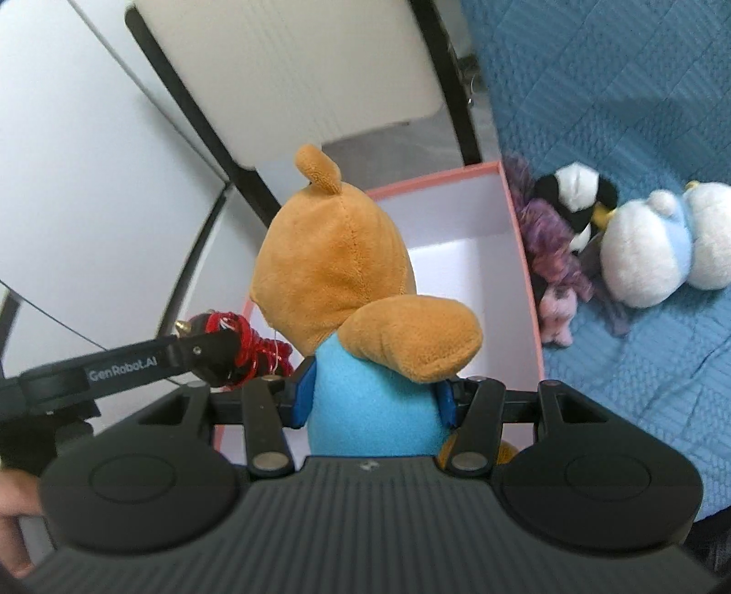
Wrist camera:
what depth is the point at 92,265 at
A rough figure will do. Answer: 31 centimetres
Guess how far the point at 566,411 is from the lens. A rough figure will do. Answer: 7 centimetres
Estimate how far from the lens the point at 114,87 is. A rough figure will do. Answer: 31 centimetres
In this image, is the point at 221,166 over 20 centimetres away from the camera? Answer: Yes
